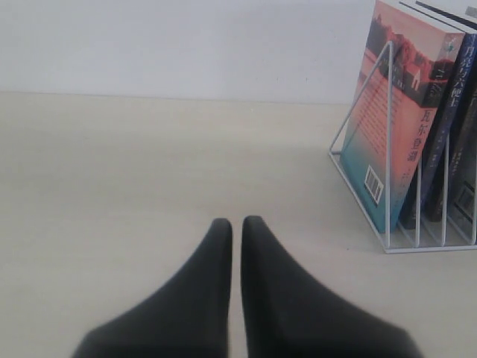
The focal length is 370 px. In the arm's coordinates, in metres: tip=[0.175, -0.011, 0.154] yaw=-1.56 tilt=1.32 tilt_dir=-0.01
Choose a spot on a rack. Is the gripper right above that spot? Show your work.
Rack: pixel (387, 149)
Where the gripper would land: below the picture
Error right in the picture ≈ 0.163 m
Error up in the picture ≈ 0.245 m
Picture right, in the arm's axes = (cos(yaw), sin(yaw)) = (cos(-1.56), sin(-1.56)) = (0.011, -1.000)
Picture up, in the arm's axes = (-sin(yaw), cos(yaw)) = (1.000, 0.011)
Move = error right × picture right + error up × picture up = 0.163 × (0.011, -1.000) + 0.245 × (1.000, 0.011) = (0.247, -0.160) m
Target = tip + move = (0.175, -0.011) + (0.247, -0.160) = (0.422, -0.171) m
Distance to move = √(0.247² + (-0.160)²) = 0.294 m
Lined up (within 0.02 m)? 0.294 ≥ 0.02, so no
